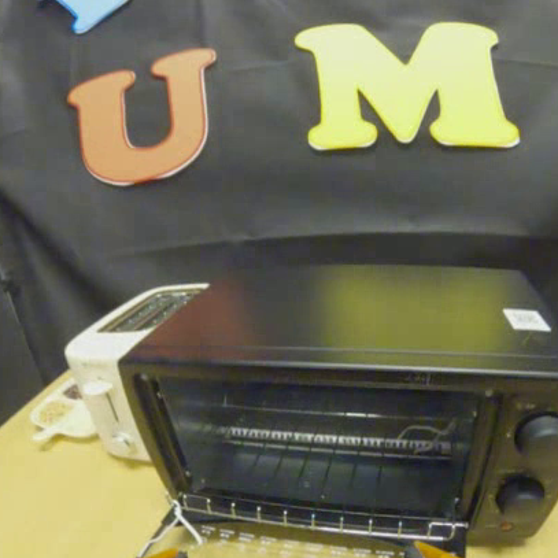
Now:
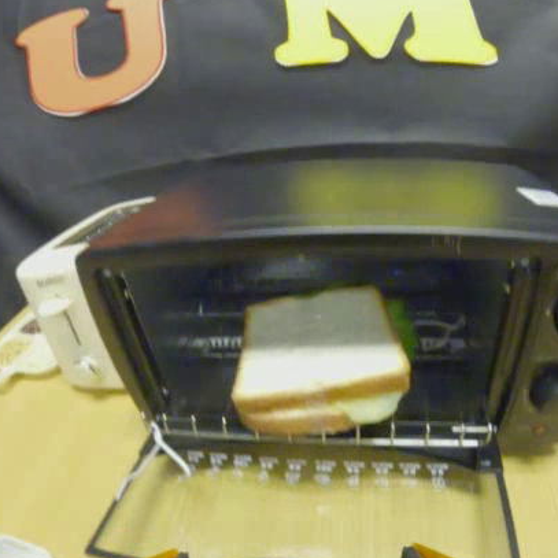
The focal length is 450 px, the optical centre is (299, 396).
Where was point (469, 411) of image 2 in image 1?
[447, 509]
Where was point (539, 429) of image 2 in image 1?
[506, 527]
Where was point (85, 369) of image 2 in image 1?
[121, 442]
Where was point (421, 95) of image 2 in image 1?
[444, 183]
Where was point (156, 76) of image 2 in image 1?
[198, 152]
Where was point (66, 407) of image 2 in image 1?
[101, 471]
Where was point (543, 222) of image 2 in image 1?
[510, 355]
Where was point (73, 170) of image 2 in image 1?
[120, 240]
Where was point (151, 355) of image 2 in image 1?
[178, 445]
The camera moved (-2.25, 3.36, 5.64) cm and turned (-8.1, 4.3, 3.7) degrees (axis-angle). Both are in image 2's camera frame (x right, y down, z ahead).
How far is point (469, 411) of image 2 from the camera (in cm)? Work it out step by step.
Same point in image 1: (447, 509)
Lens distortion: too large to triangulate
Estimated depth ~ 29.7 cm
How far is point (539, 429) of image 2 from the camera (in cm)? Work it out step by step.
Same point in image 1: (506, 527)
Lens distortion: too large to triangulate
Estimated depth ~ 27.8 cm
